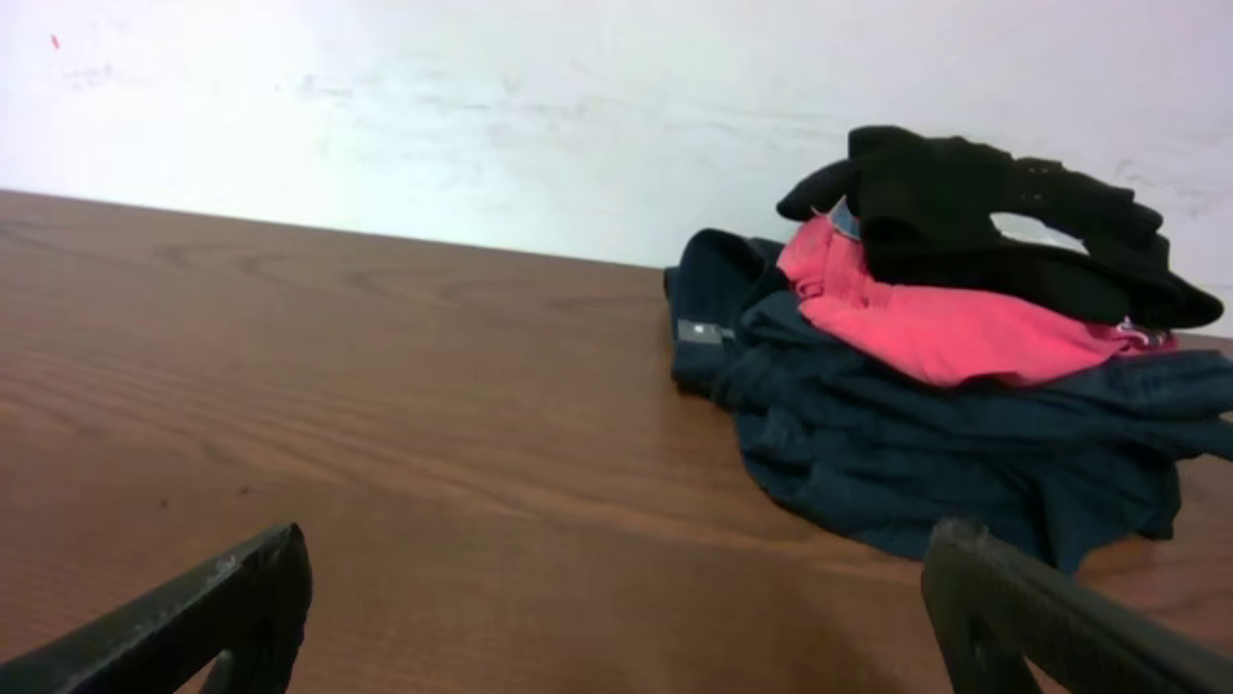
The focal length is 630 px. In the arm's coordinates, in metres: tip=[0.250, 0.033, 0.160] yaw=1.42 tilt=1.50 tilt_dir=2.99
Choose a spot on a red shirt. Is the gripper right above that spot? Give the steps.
Red shirt: at (925, 319)
Going straight down, the gripper lands: below the picture
Offset right in the picture ~ 0.169 m
Offset up in the picture ~ 0.237 m
Picture right, in the arm's axes = (cos(yaw), sin(yaw)) = (cos(1.42), sin(1.42)) = (0.150, 0.989)
Picture up, in the arm's axes = (-sin(yaw), cos(yaw)) = (-0.989, 0.150)
Move = offset right * picture right + offset up * picture up = 0.169 * (0.150, 0.989) + 0.237 * (-0.989, 0.150) = (-0.209, 0.203) m
Target = tip + move = (0.250, 0.033) + (-0.209, 0.203) = (0.041, 0.236) m
Length of the move = sqrt((-0.209)**2 + 0.203**2) = 0.291 m
Lined up (within 0.02 m)? 0.291 >= 0.02, so no
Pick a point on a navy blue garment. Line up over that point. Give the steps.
Navy blue garment: at (925, 434)
Going straight down, the gripper lands: below the picture
Offset right in the picture ~ 0.172 m
Offset up in the picture ~ 0.208 m
Picture right, in the arm's axes = (cos(yaw), sin(yaw)) = (cos(1.42), sin(1.42)) = (0.150, 0.989)
Picture up, in the arm's axes = (-sin(yaw), cos(yaw)) = (-0.989, 0.150)
Move = offset right * picture right + offset up * picture up = 0.172 * (0.150, 0.989) + 0.208 * (-0.989, 0.150) = (-0.180, 0.201) m
Target = tip + move = (0.250, 0.033) + (-0.180, 0.201) = (0.070, 0.234) m
Length of the move = sqrt((-0.180)**2 + 0.201**2) = 0.270 m
Lined up already (within 0.02 m)? 0.270 >= 0.02, so no
